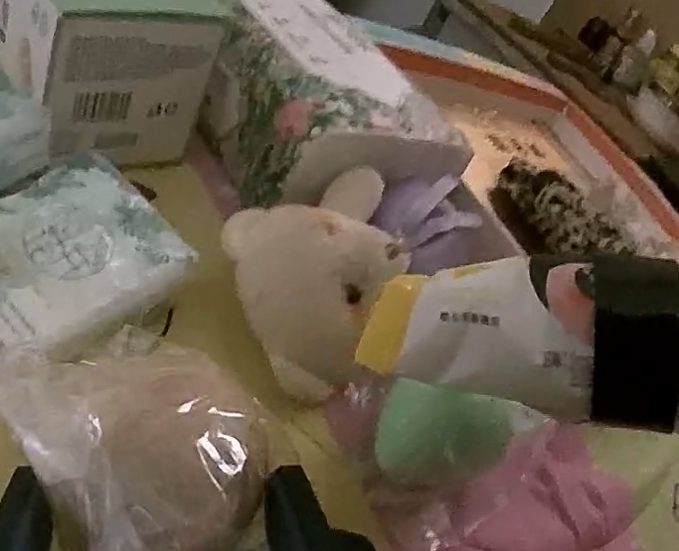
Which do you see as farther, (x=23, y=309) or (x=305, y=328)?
(x=305, y=328)

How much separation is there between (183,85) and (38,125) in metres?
0.058

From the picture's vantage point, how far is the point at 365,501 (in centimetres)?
17.1

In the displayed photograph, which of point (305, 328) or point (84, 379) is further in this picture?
point (305, 328)

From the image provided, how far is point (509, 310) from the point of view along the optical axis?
4.49 inches

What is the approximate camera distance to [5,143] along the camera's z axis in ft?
0.504

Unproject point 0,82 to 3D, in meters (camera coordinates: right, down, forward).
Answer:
(-0.106, -0.066, 0.169)

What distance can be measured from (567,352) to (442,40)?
1.363 m

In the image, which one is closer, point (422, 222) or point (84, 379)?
point (84, 379)

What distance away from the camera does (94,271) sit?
0.481 ft

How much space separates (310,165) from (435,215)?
0.047 meters

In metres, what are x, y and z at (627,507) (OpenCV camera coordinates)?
(0.132, 0.093, 0.231)

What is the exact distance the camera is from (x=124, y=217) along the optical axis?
16.4 cm

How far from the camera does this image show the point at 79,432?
97 mm

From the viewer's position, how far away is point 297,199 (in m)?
0.213

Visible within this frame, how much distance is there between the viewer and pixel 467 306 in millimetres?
118

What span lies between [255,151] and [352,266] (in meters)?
0.068
